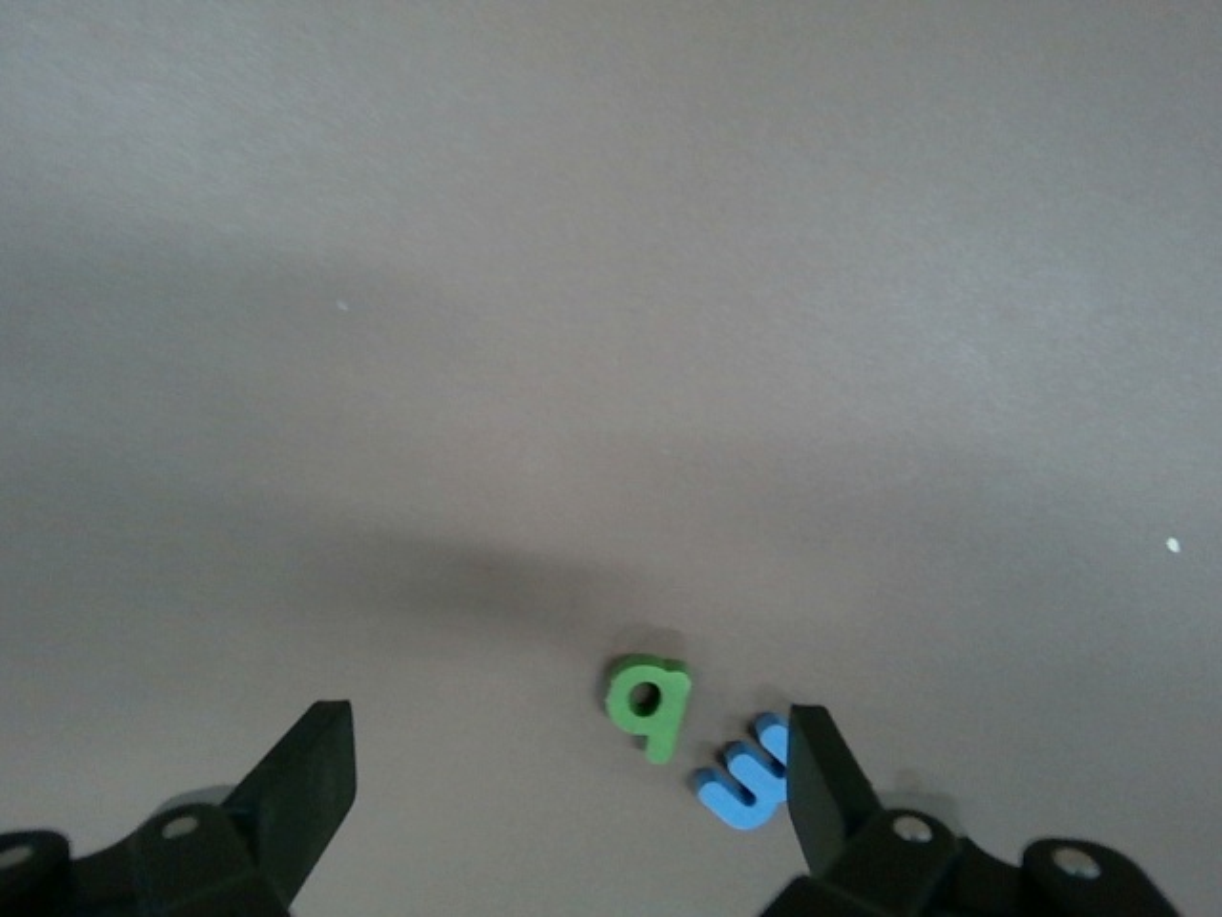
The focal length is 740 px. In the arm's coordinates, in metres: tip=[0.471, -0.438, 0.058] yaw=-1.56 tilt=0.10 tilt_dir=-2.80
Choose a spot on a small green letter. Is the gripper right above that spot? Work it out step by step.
Small green letter: pixel (646, 692)
Where the gripper would land: (576, 631)
Error right in the picture: about 0.021 m
Error up in the picture: about -0.020 m
Picture right, in the arm's axes = (cos(yaw), sin(yaw)) = (cos(-1.56), sin(-1.56)) = (0.011, -1.000)
Picture up, in the arm's axes = (-sin(yaw), cos(yaw)) = (1.000, 0.011)
Move = error right * picture right + error up * picture up = 0.021 * (0.011, -1.000) + (-0.020) * (1.000, 0.011) = (-0.020, -0.021) m
Target = tip + move = (0.471, -0.438) + (-0.020, -0.021) = (0.451, -0.459) m
Distance to move = sqrt((-0.020)^2 + (-0.021)^2) = 0.029 m
Lined up (within 0.02 m)? 0.029 >= 0.02, so no
